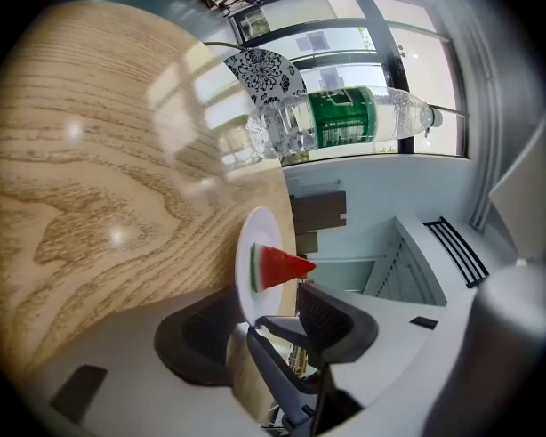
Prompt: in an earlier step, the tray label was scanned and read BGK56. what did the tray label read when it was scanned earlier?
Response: the tray label read BGK56.

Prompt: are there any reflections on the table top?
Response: yes, bright light is reflecting off the shiny wooden surface.

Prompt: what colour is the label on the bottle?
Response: mostly green

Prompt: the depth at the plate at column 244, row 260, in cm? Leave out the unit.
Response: 11.6

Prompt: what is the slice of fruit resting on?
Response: the watermelon slice is on a white plate.

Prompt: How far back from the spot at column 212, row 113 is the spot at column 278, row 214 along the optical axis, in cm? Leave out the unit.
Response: 17.0

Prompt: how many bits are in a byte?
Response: eight bits

